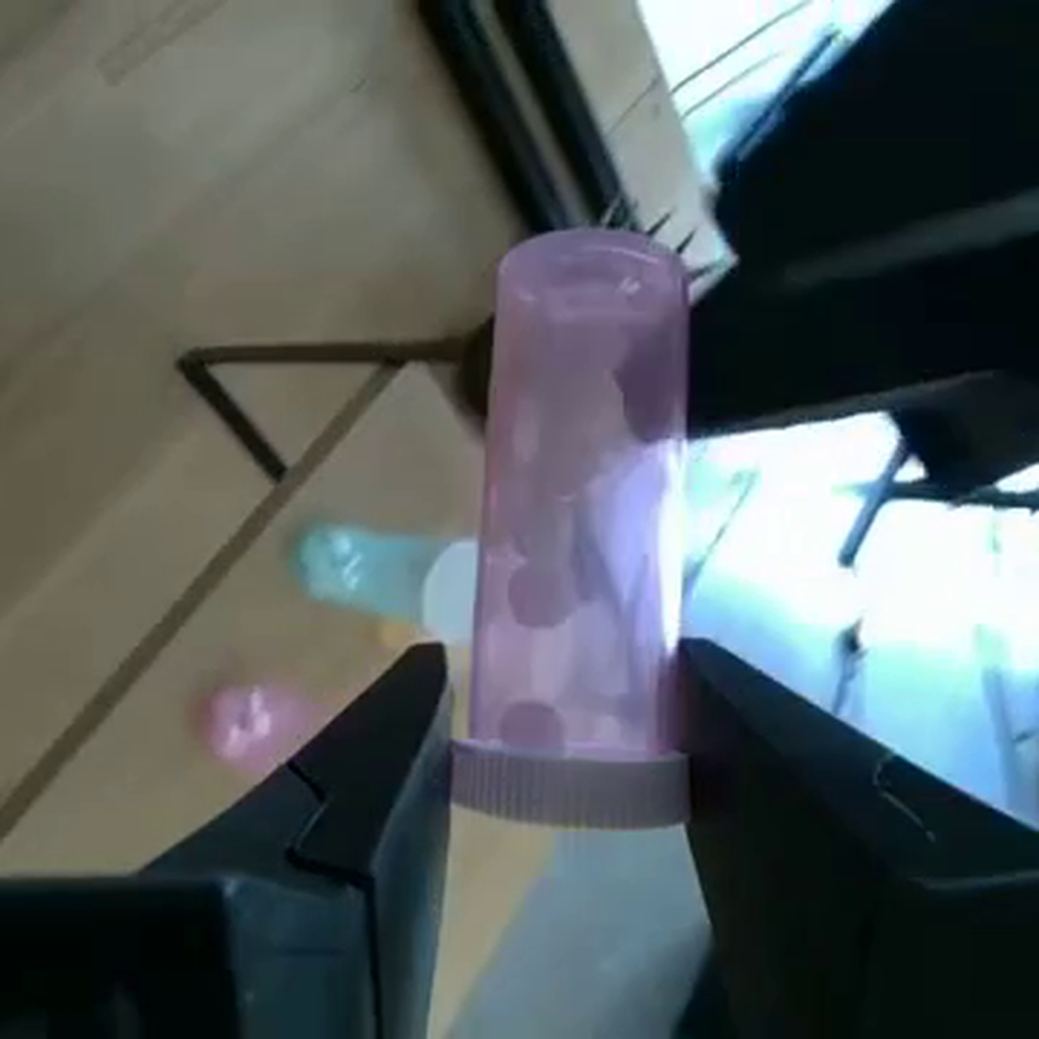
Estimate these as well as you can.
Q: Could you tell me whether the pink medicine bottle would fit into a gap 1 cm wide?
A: no
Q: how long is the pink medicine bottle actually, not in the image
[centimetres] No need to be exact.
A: approximately 8 cm
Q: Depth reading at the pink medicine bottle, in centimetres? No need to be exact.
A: approximately 12 cm
